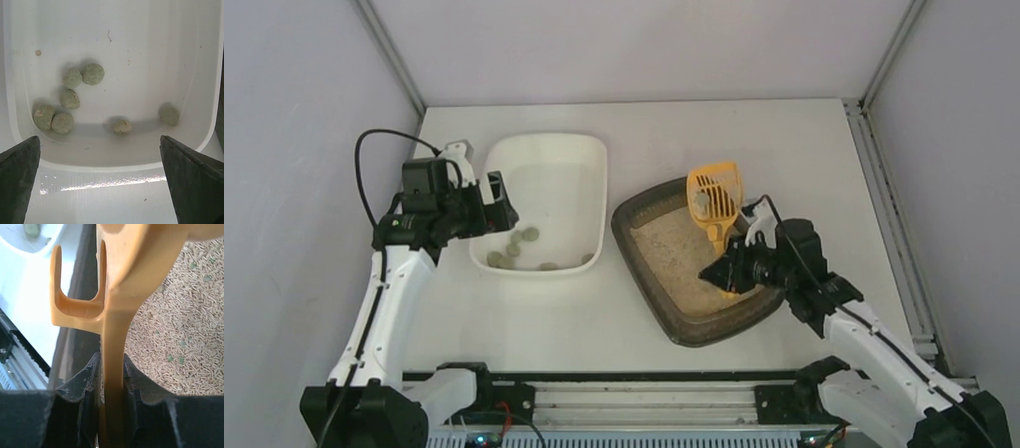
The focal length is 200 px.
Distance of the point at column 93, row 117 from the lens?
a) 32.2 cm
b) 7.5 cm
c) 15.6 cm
a
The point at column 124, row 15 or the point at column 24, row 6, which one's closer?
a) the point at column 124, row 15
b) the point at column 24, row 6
b
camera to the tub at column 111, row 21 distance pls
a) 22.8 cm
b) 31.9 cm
b
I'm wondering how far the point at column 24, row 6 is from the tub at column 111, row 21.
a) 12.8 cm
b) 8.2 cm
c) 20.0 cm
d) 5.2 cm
a
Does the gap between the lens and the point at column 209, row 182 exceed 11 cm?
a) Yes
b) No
b
